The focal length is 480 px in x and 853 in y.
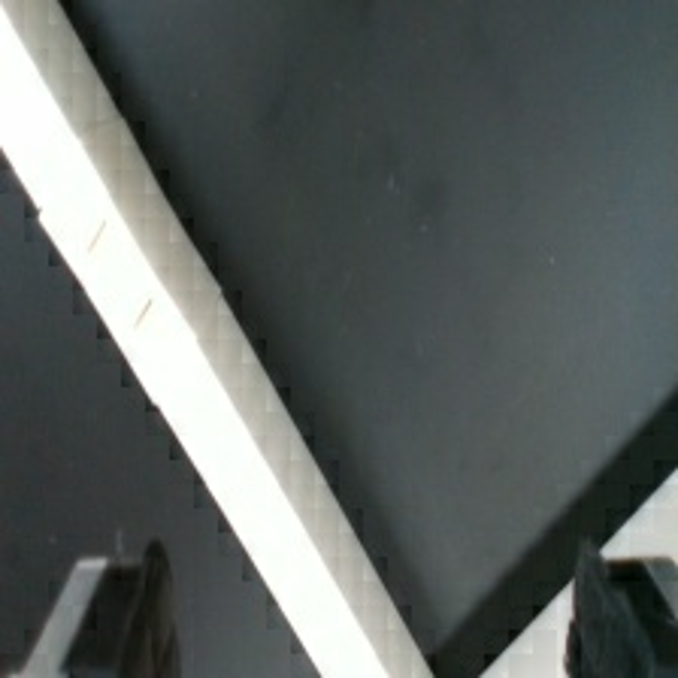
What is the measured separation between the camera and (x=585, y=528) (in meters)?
0.202

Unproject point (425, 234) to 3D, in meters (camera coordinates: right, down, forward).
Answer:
(0.031, -0.021, 0.180)

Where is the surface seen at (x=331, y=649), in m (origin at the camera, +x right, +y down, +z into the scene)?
(-0.005, 0.069, 0.186)

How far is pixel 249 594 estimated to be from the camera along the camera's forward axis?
218 millimetres

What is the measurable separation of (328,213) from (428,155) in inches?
1.52

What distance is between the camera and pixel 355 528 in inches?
8.15

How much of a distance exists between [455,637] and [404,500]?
46 mm

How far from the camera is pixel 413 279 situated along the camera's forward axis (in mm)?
184

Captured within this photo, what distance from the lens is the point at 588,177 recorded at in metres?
0.172

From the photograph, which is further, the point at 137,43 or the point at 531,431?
the point at 531,431

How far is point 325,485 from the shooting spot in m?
0.200

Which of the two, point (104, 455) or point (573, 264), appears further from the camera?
point (104, 455)

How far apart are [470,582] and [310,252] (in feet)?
0.355

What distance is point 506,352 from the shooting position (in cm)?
18.8

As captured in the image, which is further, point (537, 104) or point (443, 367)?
point (443, 367)

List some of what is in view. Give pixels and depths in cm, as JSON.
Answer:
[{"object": "black table", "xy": [455, 243], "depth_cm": 18.0}, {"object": "white straight bar", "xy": [213, 364], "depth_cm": 16.6}]

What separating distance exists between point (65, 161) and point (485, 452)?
164 millimetres

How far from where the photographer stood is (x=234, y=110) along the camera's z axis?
0.572ft
